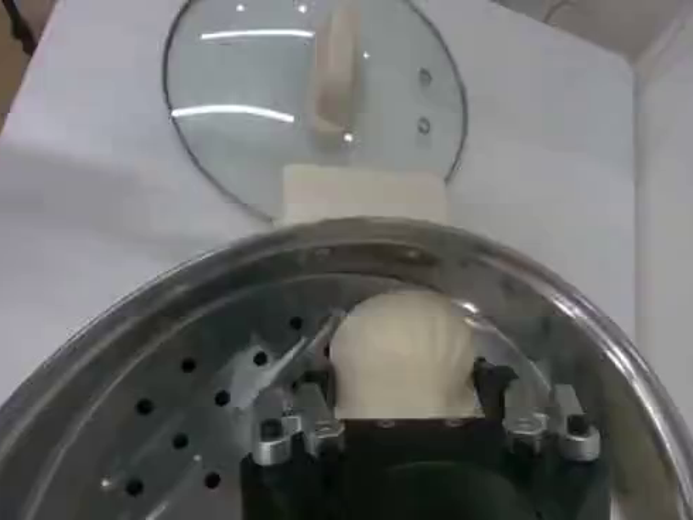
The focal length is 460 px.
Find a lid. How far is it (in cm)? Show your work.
Position in the image: (239, 47)
Opposite edges: (170, 109), (466, 109)
Span in pixels = 466 - 170 = 296 px
Physical span: about 28.7 cm
Depth = focal length * physical span / span in pixels = 460 * 28.7 / 296 = 44.6 cm
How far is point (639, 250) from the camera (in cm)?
50.7
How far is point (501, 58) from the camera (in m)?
0.522
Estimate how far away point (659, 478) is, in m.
0.201
